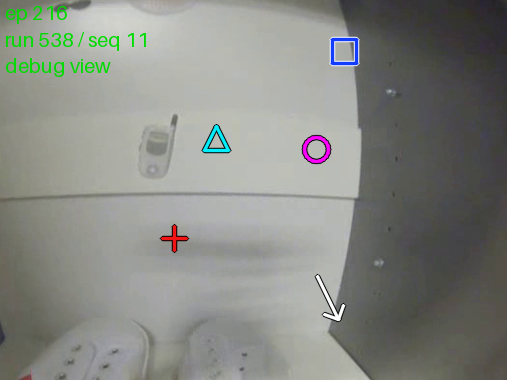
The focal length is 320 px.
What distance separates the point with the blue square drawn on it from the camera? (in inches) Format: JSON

{"result_in": 10.5}

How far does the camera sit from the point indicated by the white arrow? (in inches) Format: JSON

{"result_in": 11.1}

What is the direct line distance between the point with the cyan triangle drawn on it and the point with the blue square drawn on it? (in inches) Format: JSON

{"result_in": 6.4}

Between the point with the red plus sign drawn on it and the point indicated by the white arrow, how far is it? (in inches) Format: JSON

{"result_in": 7.2}

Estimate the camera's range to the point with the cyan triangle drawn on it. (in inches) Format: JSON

{"result_in": 9.5}

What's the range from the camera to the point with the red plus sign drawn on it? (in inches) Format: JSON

{"result_in": 9.5}

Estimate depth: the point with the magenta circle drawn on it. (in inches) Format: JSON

{"result_in": 10.3}

